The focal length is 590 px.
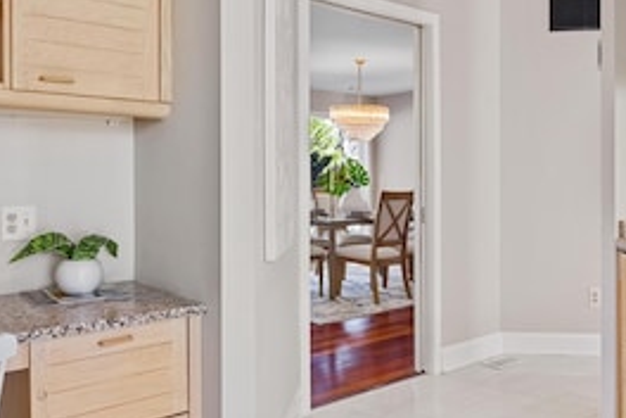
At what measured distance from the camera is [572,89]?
376 centimetres

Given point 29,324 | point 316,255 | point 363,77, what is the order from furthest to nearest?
point 363,77, point 316,255, point 29,324

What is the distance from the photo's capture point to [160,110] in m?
1.96

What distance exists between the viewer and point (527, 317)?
3905 millimetres

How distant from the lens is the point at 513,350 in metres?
3.93

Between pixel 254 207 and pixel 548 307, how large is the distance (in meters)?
2.69

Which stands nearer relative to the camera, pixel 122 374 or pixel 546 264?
pixel 122 374

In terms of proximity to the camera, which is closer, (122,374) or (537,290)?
(122,374)

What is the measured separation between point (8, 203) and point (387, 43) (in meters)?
4.29

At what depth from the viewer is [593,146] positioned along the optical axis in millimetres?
3787

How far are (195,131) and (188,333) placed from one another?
64 centimetres

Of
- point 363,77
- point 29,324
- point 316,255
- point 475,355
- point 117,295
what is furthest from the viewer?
point 363,77

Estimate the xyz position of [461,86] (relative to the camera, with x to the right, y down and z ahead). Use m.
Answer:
(0.92, -0.77, 3.65)

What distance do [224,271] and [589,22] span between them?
121 inches

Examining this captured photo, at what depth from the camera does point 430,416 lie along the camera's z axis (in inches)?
116

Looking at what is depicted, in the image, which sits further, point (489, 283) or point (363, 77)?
point (363, 77)

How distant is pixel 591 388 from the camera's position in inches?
130

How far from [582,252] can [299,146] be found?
6.96 ft

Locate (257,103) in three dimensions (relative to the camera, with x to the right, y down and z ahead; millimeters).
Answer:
(-187, -361, 1973)

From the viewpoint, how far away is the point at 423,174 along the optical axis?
11.6 ft

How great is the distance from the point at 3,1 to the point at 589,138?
11.1 ft

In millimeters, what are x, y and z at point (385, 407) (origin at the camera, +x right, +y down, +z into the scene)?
(371, 1002, 3083)

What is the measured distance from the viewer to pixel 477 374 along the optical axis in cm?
357
